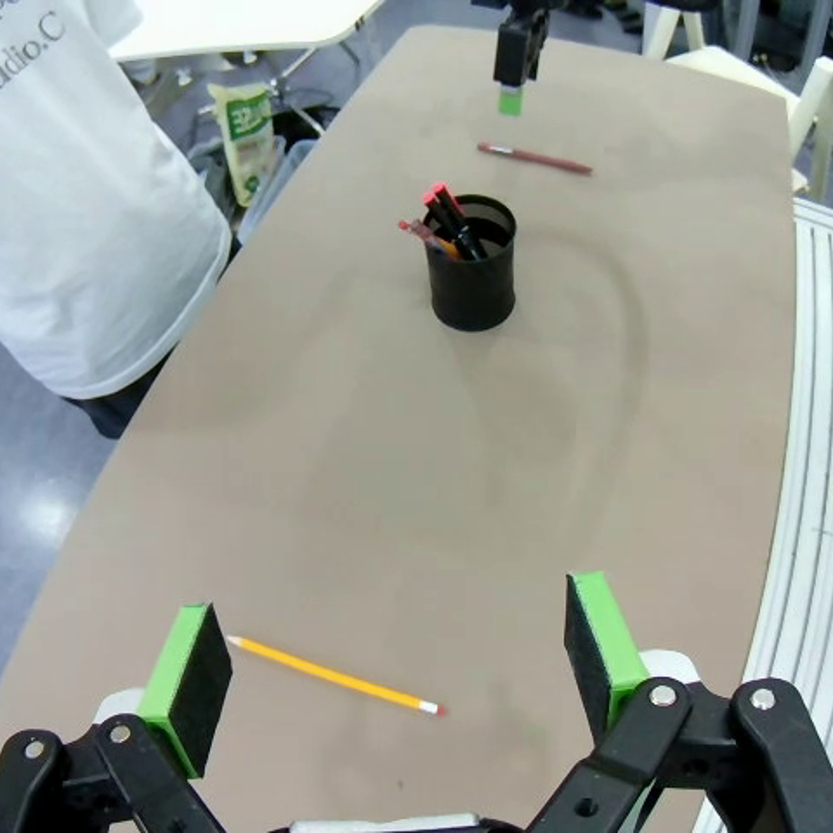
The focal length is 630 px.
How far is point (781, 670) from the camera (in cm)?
51.3
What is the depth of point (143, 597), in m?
0.520
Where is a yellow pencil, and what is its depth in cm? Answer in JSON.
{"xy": [252, 646], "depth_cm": 48.0}
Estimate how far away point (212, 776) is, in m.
0.440
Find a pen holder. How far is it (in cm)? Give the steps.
Location: (472, 290)
Endpoints: (427, 261), (512, 263)
Size in pixels = sqrt((512 - 427)^2 + (263 - 261)^2) = 85 px
True size: about 7.4 cm
Distance = focal length * true size / size in pixels = 630 * 7.4 / 85 = 54.8 cm
